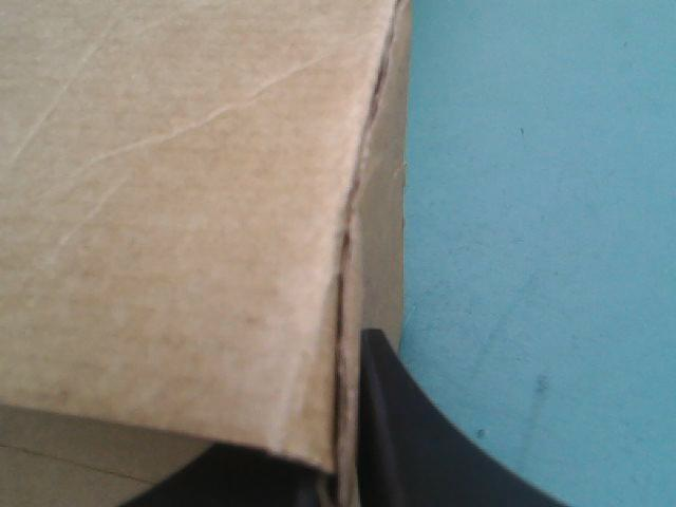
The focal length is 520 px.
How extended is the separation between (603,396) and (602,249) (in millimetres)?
77

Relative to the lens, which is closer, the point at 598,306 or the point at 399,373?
the point at 399,373

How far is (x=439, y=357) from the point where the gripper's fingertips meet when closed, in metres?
0.16

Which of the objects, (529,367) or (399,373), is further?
(529,367)

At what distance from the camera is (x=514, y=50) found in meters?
0.34

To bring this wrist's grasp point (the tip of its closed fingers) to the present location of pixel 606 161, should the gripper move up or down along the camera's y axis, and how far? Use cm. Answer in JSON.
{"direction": "up", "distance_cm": 7.1}

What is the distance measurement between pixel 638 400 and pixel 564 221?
9.7 cm

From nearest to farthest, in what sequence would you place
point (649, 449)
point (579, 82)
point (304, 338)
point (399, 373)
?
point (304, 338) < point (399, 373) < point (649, 449) < point (579, 82)

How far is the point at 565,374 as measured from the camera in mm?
265

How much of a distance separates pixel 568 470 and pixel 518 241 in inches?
4.56

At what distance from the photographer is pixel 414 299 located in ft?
0.94

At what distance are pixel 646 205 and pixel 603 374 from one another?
0.10 m

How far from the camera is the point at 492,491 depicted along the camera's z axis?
62mm

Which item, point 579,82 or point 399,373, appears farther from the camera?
point 579,82

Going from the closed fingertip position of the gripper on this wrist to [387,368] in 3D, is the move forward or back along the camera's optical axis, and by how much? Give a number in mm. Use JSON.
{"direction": "back", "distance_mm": 25}

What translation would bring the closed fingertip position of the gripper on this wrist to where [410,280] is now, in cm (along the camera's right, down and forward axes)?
(3.9, -0.4, 16.7)

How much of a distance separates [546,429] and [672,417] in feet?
0.20

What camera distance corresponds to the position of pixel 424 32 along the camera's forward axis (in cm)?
35.0

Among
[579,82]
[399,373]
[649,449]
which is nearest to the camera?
[399,373]

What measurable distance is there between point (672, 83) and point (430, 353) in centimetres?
21.9

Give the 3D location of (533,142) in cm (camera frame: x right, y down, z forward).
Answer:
(11.7, -5.2, 31.2)

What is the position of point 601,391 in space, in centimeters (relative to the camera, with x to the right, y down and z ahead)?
(13.1, 8.0, 26.0)

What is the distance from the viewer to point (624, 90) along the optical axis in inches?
12.50

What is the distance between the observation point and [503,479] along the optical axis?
0.07 m

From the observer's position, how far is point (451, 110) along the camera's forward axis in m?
0.33

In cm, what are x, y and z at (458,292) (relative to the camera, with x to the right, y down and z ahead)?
(6.6, 3.4, 28.5)

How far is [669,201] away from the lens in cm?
29.0
